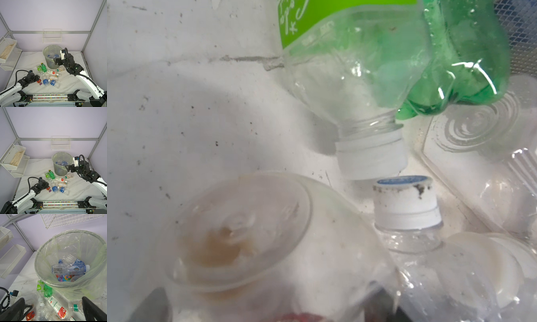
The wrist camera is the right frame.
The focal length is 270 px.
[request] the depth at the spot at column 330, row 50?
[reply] 10.8 cm
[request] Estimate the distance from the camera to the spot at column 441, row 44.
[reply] 14.3 cm
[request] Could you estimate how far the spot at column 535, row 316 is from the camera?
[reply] 18.8 cm
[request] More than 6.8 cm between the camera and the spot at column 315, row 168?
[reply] Yep
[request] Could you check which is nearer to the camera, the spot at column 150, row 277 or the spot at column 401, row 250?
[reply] The spot at column 150, row 277
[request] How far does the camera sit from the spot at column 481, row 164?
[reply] 17.9 cm
